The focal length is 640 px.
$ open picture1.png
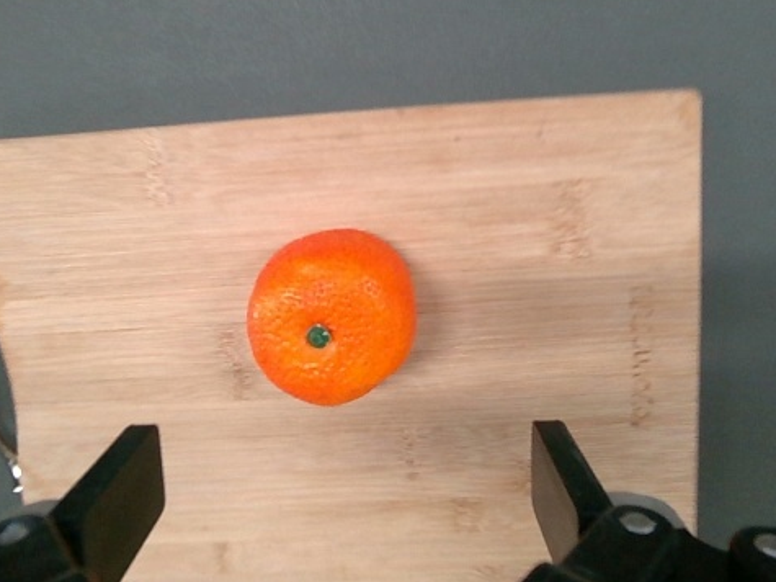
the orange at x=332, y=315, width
About 6.5 cm.

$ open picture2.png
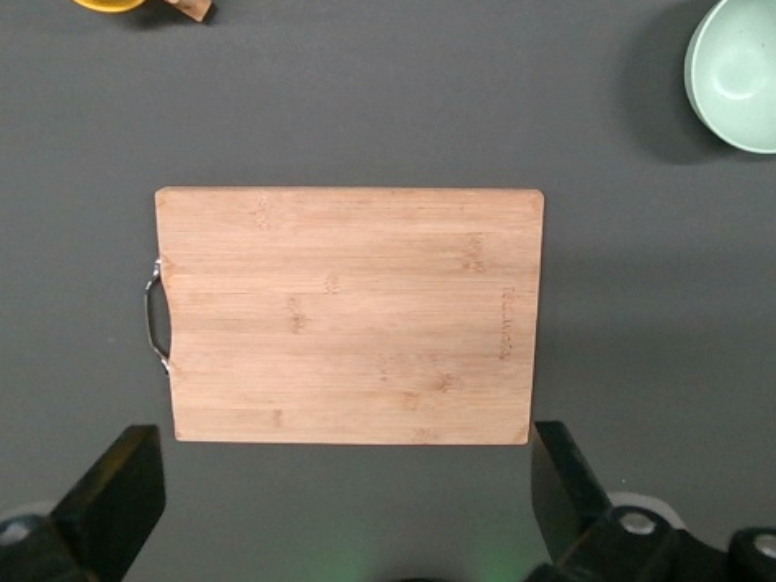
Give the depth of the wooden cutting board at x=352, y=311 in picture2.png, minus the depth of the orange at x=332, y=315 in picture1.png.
32.7 cm.

